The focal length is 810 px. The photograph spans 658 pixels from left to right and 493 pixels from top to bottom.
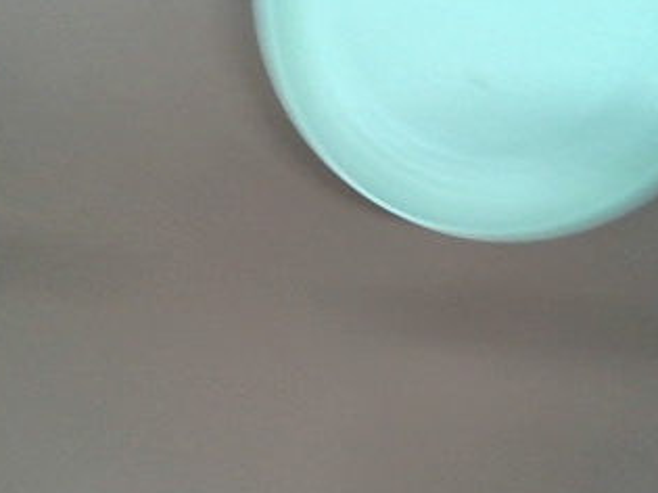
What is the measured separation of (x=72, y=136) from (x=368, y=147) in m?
0.15

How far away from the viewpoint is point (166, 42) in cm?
40.2

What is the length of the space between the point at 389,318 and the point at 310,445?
0.10m

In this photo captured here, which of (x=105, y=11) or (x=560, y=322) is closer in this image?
(x=105, y=11)

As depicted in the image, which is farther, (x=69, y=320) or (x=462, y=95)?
(x=69, y=320)

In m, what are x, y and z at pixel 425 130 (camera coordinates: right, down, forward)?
(0.047, -0.057, 0.401)

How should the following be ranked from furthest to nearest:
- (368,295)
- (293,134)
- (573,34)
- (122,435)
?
(122,435), (368,295), (293,134), (573,34)

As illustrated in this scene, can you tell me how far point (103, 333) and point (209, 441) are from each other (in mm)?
90

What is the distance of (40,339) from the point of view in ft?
1.52

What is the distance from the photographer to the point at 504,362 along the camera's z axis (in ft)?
1.47

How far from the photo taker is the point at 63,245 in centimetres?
44.2

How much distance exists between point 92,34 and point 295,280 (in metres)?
0.16

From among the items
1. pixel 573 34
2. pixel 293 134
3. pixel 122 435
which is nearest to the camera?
pixel 573 34

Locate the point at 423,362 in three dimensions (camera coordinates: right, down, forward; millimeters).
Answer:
(53, 65, 451)

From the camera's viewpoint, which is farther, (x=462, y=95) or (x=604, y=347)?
(x=604, y=347)

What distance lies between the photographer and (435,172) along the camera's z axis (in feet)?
1.32

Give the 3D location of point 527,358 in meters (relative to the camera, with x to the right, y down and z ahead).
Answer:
(0.110, 0.062, 0.445)

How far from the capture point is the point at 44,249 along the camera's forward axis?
1.456 ft

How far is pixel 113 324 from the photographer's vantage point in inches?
17.96

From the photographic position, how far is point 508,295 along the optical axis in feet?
1.43

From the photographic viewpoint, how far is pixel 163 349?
1.506 feet

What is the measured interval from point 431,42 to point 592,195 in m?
0.11

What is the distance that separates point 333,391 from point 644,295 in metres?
0.18
